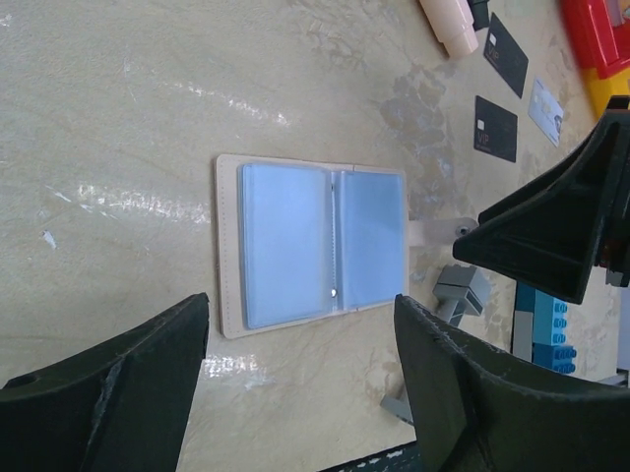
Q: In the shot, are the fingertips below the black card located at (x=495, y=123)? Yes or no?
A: yes
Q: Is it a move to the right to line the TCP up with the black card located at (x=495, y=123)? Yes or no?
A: yes
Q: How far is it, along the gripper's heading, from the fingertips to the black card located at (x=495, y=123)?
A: around 27.2 cm
